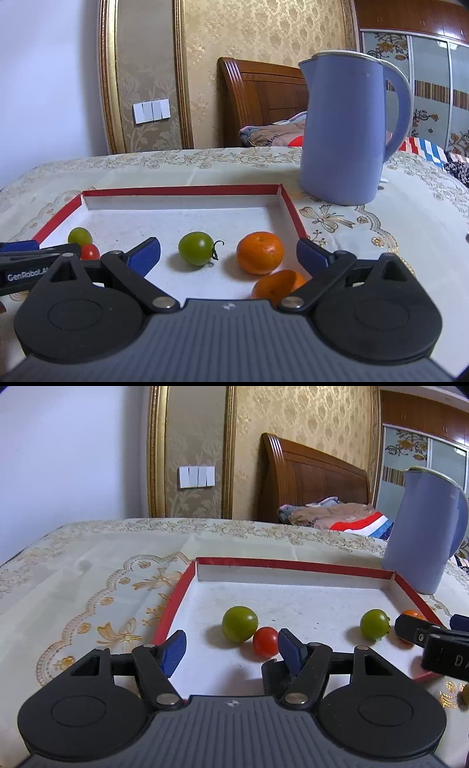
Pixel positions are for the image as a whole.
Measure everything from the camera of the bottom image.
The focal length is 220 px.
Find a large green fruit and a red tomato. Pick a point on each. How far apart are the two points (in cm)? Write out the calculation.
Large green fruit: at (240, 624), depth: about 19.3 cm
Red tomato: at (265, 641), depth: about 18.5 cm
Gap across the image: about 2.6 cm
Depth gap = 19.3 - 18.5 = 0.8 cm
Straight-line distance = sqrt(gap across the image^2 + depth gap^2) = sqrt(2.6^2 + 0.8^2) = 2.7 cm
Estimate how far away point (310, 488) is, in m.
1.293
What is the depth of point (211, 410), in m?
0.745
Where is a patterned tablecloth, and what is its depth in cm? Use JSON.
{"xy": [88, 568], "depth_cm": 31.8}
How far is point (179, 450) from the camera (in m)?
0.755
